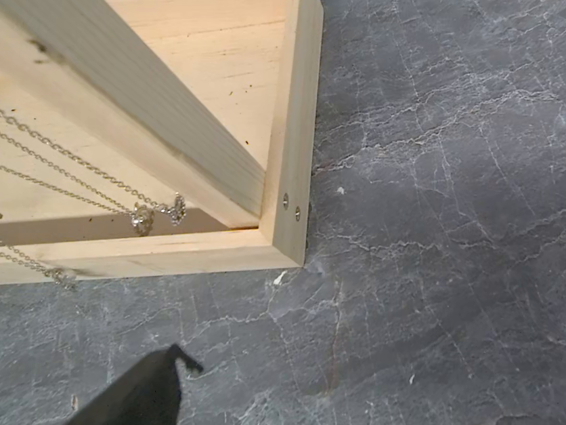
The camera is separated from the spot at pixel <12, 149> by 325 mm.
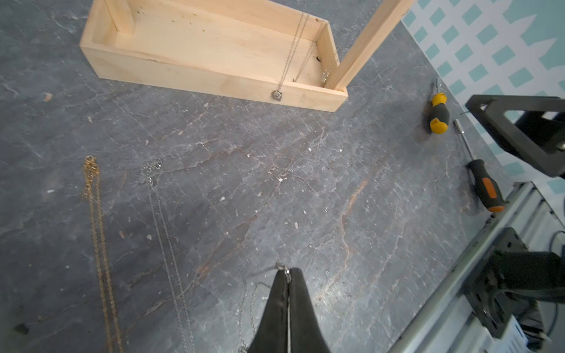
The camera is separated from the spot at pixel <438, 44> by 556 mm.
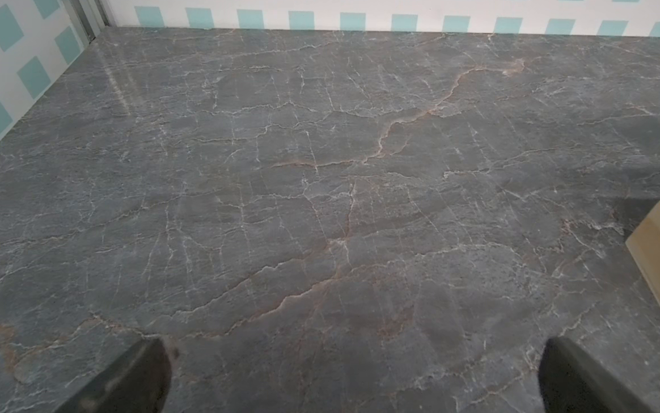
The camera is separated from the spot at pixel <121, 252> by 236 mm.
